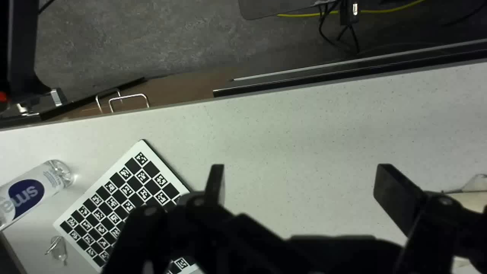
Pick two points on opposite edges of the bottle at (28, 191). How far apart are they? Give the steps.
Physical size ~ 7.0 cm
Endpoints: (18, 176), (37, 204)
Size in pixels = sqrt((37 - 18)**2 + (204 - 176)**2) = 34 px
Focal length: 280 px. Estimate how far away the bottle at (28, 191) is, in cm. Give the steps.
Depth = focal length * physical size / size in pixels = 280 * 7.0 / 34 = 57.6 cm
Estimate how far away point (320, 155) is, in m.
0.51
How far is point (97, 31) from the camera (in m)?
1.51
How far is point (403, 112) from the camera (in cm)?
44.5
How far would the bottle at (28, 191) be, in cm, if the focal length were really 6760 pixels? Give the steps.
Depth = focal length * physical size / size in pixels = 6760 * 7.0 / 34 = 1391.8 cm
